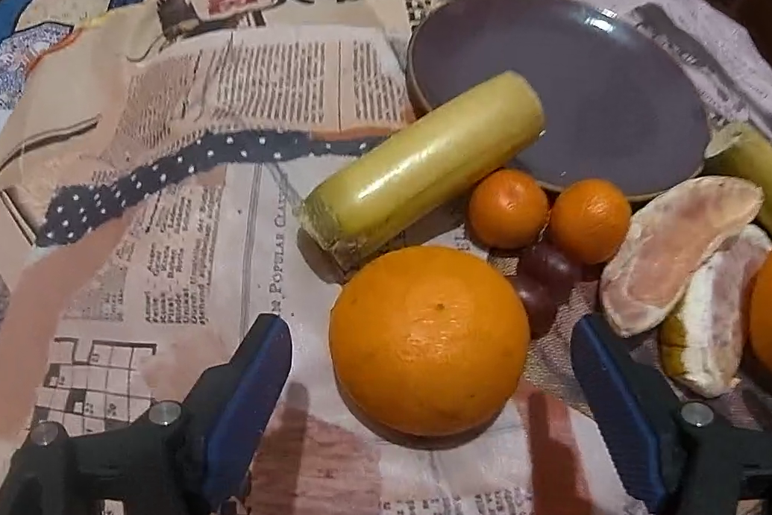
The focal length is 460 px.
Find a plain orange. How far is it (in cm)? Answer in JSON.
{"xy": [430, 328], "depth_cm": 12.2}
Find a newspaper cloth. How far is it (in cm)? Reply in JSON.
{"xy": [193, 137], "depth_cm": 20.5}
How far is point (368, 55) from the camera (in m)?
0.265
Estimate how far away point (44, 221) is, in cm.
18.2
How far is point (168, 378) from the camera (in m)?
0.138
